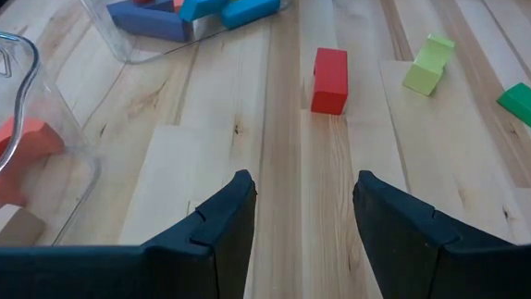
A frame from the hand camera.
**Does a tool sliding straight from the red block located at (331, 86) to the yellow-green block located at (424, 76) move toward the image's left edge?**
no

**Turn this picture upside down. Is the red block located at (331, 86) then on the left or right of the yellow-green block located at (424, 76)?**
right

